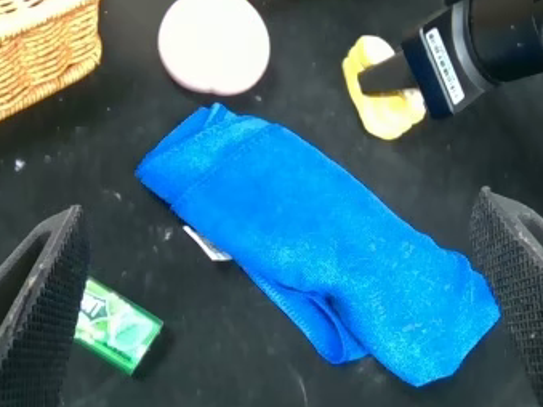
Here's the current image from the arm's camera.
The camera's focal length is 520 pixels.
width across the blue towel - 8.1 cm
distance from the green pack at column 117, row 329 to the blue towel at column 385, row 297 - 13.4 cm
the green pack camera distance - 25.4 cm
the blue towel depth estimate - 25.9 cm
